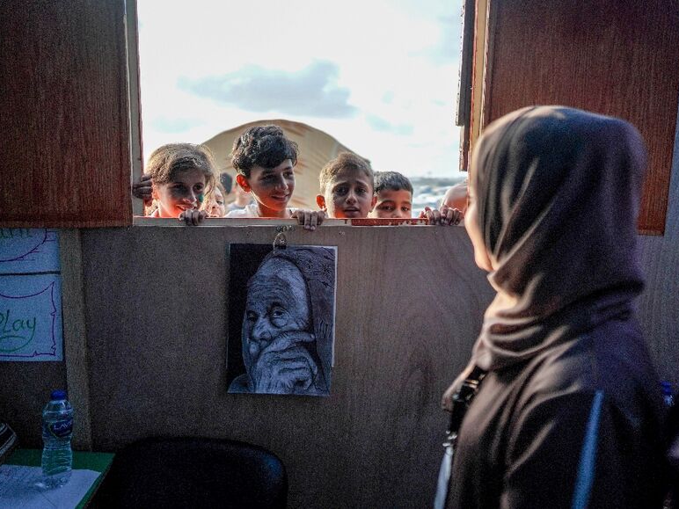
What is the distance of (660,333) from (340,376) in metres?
1.04

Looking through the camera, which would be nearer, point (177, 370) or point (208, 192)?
point (177, 370)

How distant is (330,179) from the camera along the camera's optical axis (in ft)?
7.90

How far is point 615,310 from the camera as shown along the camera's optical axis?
31.1 inches

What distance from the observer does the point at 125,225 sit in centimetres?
144

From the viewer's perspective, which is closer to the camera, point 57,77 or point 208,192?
point 57,77

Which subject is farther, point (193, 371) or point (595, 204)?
point (193, 371)

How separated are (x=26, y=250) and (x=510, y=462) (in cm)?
148

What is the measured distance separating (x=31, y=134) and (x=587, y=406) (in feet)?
5.03

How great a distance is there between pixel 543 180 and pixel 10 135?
142 cm

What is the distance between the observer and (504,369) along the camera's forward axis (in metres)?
0.89

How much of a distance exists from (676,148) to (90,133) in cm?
177

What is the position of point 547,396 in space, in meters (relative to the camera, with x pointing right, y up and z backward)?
(0.34, -0.23, -0.75)

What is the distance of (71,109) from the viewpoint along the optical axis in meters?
1.35

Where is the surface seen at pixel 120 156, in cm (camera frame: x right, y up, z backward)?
(-66, 29, -139)

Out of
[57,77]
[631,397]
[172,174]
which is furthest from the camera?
[172,174]

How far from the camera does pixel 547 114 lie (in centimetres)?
86

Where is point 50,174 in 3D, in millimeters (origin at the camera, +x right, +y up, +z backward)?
(-845, 234, -1352)

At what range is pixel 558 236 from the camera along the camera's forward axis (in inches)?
31.6

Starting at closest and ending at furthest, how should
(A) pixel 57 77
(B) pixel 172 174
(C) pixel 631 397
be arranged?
(C) pixel 631 397
(A) pixel 57 77
(B) pixel 172 174

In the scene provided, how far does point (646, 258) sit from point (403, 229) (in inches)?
30.4

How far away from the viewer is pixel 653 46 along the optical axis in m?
1.36

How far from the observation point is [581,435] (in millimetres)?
710
